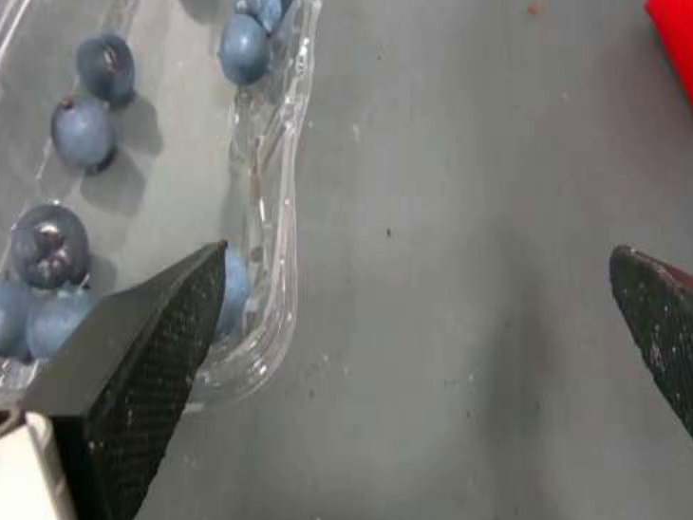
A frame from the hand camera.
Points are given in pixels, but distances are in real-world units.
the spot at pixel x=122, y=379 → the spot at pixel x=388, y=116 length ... 143 mm
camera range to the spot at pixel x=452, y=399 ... 142 mm
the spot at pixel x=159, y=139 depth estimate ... 181 mm
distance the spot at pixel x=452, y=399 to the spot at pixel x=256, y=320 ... 65 mm
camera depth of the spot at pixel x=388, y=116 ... 194 mm
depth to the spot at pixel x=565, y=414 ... 142 mm
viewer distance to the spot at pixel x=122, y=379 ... 77 mm
